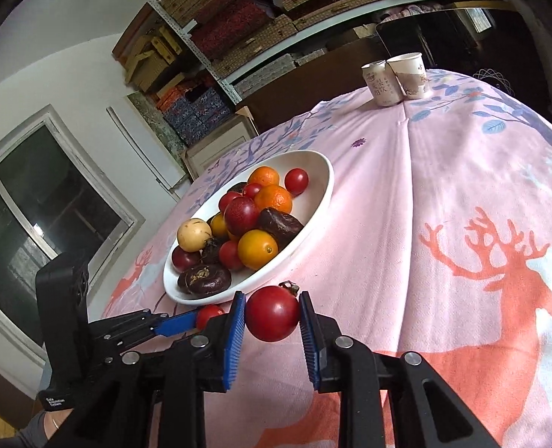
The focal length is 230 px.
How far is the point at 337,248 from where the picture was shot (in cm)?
19.5

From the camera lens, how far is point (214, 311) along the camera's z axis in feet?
0.629

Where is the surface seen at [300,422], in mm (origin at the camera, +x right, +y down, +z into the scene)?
(15, 115, 97)

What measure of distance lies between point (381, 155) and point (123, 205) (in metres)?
1.553

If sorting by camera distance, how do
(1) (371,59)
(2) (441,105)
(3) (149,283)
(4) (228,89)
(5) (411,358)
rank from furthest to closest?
1. (4) (228,89)
2. (1) (371,59)
3. (3) (149,283)
4. (2) (441,105)
5. (5) (411,358)

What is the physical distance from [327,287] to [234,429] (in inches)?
5.16

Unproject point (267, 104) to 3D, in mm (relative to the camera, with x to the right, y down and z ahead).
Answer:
(-47, -699, 1227)

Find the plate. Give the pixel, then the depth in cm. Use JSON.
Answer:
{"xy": [319, 209], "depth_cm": 19.2}

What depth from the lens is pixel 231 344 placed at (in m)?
0.076

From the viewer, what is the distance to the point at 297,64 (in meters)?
1.080

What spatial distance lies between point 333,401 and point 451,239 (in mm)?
134

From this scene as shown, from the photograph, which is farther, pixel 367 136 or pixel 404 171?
pixel 367 136

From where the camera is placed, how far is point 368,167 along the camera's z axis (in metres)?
0.258

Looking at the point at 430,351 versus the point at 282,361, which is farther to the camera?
the point at 282,361

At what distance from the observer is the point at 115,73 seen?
1.214 meters

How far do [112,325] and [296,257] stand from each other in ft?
0.626

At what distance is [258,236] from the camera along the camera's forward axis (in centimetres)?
20.6

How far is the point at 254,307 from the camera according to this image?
0.355ft
